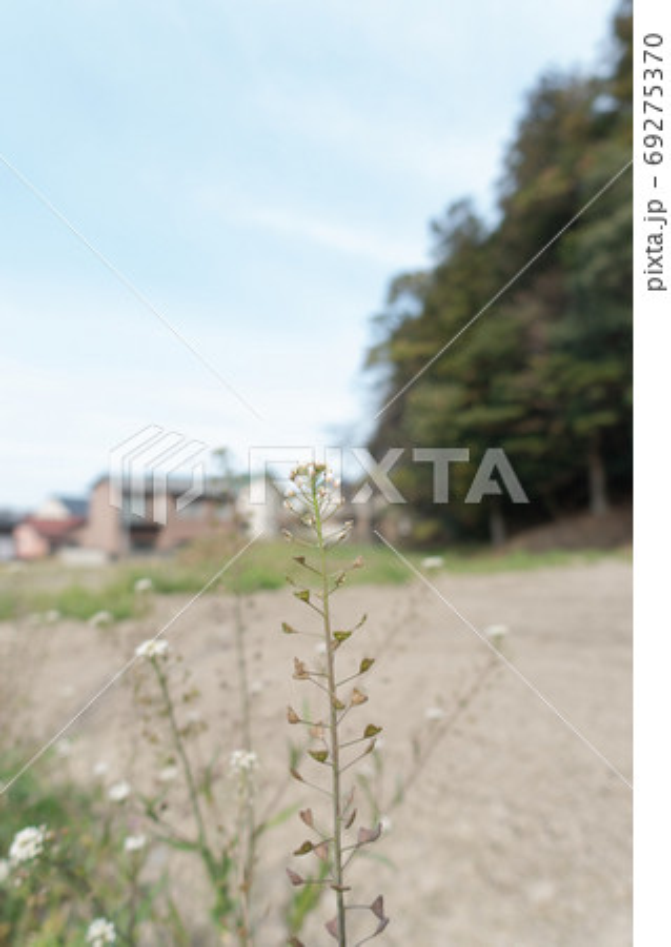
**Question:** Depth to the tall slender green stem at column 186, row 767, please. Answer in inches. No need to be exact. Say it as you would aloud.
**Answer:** seventeen inches

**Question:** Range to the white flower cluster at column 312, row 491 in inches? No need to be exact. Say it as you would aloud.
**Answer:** nine inches

